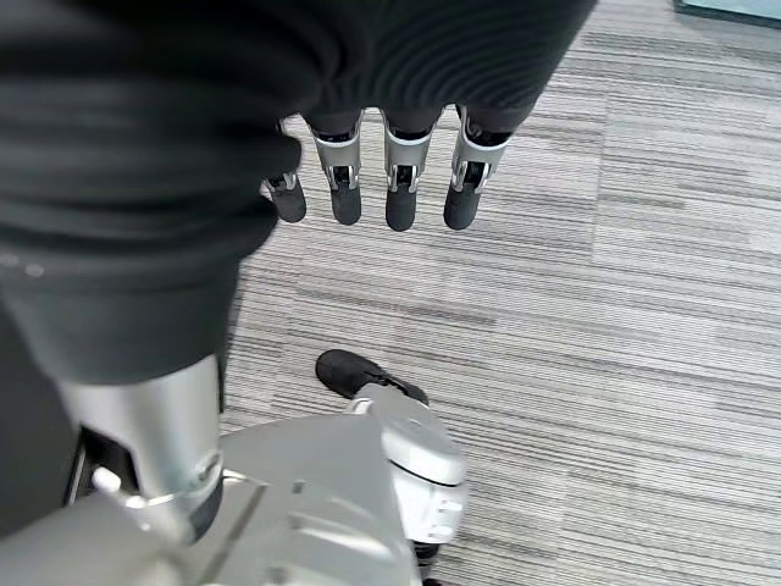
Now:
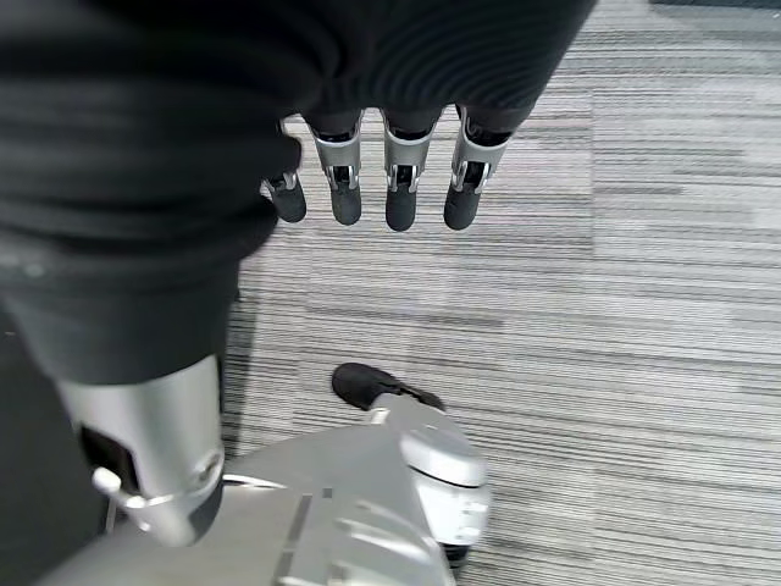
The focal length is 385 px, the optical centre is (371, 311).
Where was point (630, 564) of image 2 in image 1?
[591, 565]
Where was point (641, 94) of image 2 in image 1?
[655, 103]
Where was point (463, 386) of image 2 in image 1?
[447, 381]
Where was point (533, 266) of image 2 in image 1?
[530, 268]
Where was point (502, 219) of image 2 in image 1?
[504, 216]
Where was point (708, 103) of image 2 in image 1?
[719, 119]
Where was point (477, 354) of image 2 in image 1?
[466, 351]
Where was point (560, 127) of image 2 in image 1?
[572, 129]
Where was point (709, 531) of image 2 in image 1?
[670, 539]
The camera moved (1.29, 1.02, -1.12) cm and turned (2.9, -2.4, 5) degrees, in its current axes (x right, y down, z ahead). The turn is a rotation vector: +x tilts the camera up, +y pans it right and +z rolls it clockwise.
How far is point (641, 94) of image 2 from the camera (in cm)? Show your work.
In image 1: (655, 103)
Lens distortion: small
Without the rotation = (655, 103) rotated by (-2.9, 2.4, -5) degrees = (654, 97)
Shift in x = 654 - 641 = 13 px
Pixels from centre = 654 - 371 = 283 px
Depth = (focal length * move right - pixels from centre * move ahead) / shift = (385 * 1.29 - 283 * (-1.12)) / 13 = (496.65 - (-316.96)) / 13 = 813.61 / 13 = 62.6 cm
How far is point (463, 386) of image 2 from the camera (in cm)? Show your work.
In image 1: (447, 381)
Lens distortion: small
Without the rotation = (447, 381) rotated by (-2.9, 2.4, -5) degrees = (472, 394)
Shift in x = 472 - 463 = 9 px, too small to triangulate
Depth by eye: about 58.5 cm
